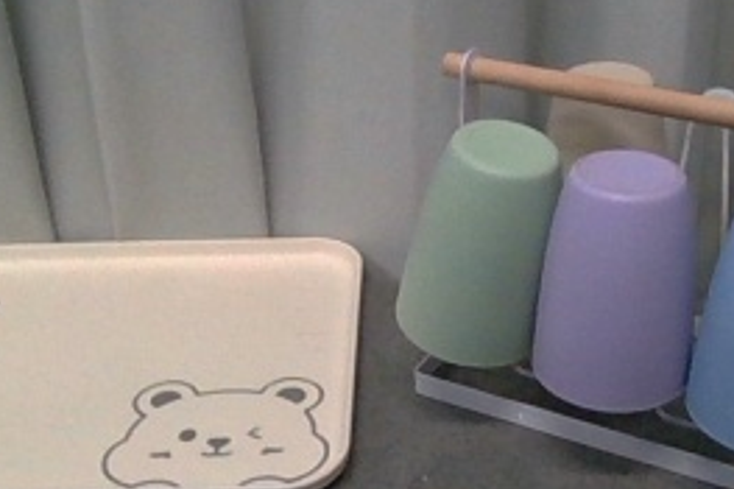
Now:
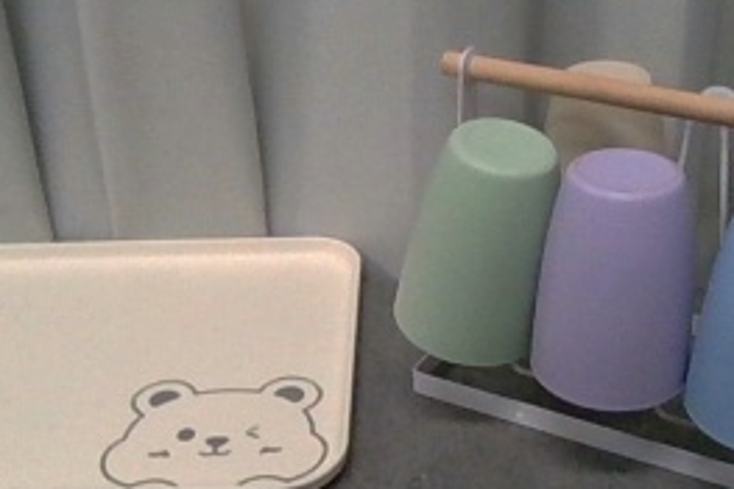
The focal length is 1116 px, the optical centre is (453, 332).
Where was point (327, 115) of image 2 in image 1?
[329, 117]
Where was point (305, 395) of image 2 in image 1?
[307, 396]
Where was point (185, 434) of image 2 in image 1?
[187, 435]
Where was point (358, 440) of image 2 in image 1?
[360, 441]
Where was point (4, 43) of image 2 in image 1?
[6, 44]
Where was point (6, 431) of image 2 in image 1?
[8, 432]
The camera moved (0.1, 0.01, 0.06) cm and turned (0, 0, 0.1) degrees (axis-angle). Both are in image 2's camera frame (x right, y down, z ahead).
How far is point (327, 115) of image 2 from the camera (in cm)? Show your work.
Match in image 1: (329, 117)
Lens distortion: small
Corrected for the turn = (329, 117) rotated by (0, 0, -0.1) degrees = (329, 117)
Disparity in x = 329 − 327 = 2 px, too small to triangulate
Estimated depth ≈ 70.6 cm
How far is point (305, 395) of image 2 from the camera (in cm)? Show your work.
Match in image 1: (307, 396)
Lens distortion: small
Corrected for the turn = (307, 396) rotated by (0, 0, -0.1) degrees = (307, 396)
Disparity in x = 307 − 305 = 2 px, too small to triangulate
Estimated depth ≈ 62.3 cm
